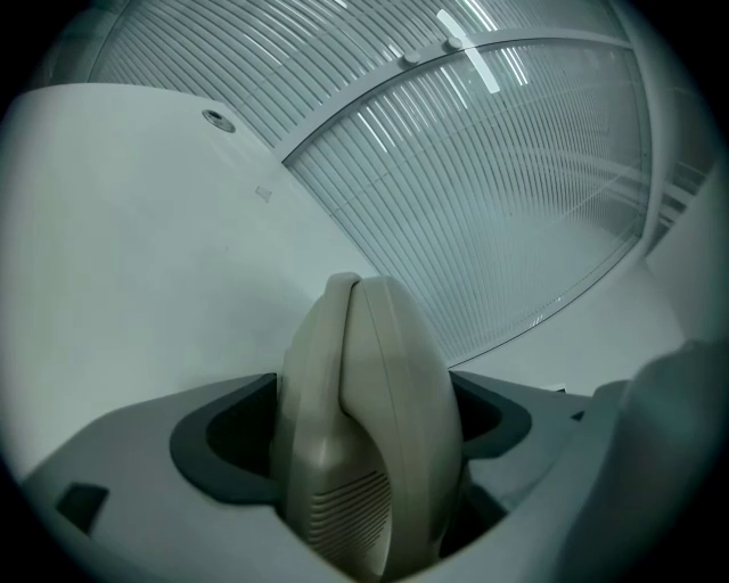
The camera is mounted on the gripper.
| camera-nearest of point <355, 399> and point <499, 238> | Point <355, 399>. |
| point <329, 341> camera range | 9.1cm. |
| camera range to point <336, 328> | 9.5cm. |
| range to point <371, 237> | 44.9cm. |
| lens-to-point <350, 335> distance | 9.4cm. |
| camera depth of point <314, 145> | 30.5cm. |
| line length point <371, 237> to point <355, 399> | 42.3cm. |
